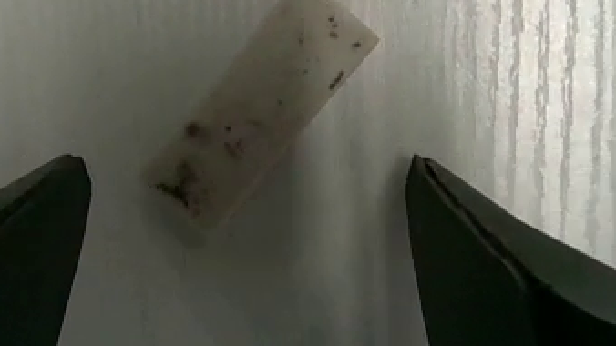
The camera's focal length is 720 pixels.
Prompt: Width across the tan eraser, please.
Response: Roughly 1.9 cm

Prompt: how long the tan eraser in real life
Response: Roughly 5.3 cm

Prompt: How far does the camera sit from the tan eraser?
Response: Roughly 14.2 cm

